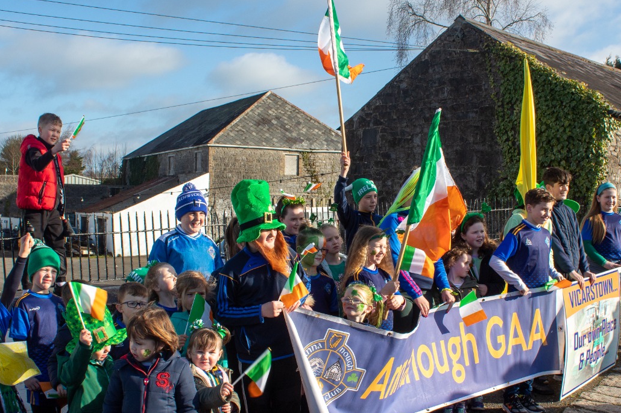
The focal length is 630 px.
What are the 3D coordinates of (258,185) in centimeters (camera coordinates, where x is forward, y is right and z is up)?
(416, -34, 14)

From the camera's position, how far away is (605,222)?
7288mm

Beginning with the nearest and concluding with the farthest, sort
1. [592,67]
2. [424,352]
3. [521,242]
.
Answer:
[424,352] < [521,242] < [592,67]

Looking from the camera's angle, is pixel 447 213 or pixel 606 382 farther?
pixel 606 382

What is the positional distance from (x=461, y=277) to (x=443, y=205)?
2.90 ft

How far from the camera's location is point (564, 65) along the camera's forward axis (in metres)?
16.9

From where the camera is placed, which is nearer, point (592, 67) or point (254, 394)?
point (254, 394)

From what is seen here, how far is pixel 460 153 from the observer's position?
1635 cm

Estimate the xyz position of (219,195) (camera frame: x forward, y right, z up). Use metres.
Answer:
(36.10, -5.21, 0.61)

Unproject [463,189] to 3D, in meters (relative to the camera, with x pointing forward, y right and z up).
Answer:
(16.22, 4.00, 0.44)

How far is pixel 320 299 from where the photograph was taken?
4563 mm

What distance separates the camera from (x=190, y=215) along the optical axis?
5090 mm

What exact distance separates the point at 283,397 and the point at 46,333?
1.68 m

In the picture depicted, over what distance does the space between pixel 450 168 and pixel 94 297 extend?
1369cm

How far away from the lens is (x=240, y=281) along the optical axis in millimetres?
4017

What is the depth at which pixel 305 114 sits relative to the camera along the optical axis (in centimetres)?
4218

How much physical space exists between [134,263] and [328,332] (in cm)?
1004

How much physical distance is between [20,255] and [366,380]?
2787 mm

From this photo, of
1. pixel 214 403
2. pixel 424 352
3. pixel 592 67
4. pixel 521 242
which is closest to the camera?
pixel 214 403

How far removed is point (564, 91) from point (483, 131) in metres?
2.28

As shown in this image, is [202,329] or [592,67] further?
[592,67]

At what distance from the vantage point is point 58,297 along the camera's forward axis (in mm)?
4591

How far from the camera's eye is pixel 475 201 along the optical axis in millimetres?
13521
